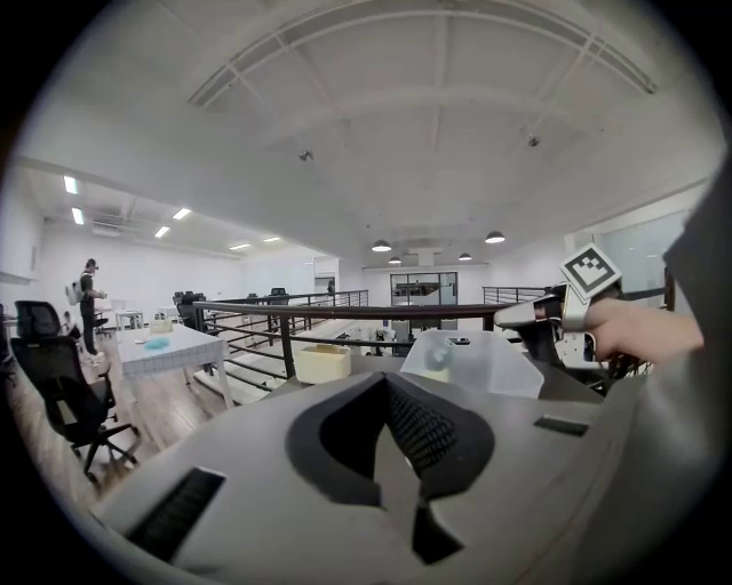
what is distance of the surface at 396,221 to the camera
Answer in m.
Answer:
4.838 meters or so.
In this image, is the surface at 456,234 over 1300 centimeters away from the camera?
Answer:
No.
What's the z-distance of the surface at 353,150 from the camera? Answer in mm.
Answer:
2431 millimeters or so.
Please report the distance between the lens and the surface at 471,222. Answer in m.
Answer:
The surface at 471,222 sits about 4.470 meters away.
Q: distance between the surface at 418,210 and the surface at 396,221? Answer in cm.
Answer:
Roughly 75.1 centimeters.
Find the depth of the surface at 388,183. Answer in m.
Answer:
Approximately 3.316 meters.
